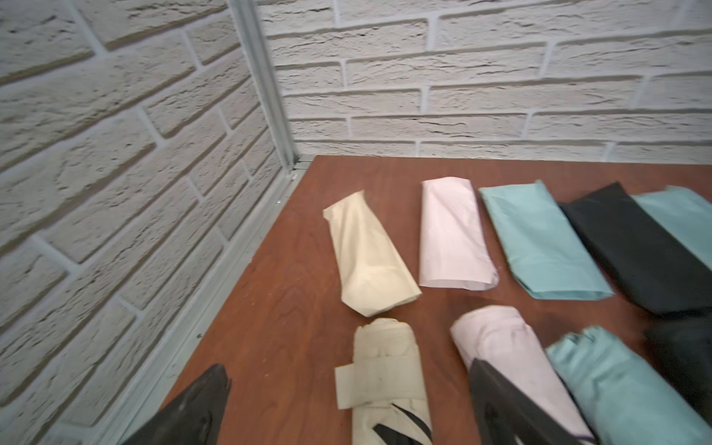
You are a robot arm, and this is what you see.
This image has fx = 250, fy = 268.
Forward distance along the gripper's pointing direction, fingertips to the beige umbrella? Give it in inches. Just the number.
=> 2.7
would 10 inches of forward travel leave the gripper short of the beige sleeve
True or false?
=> False.
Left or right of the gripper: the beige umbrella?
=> right
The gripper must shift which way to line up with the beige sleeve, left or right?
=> right
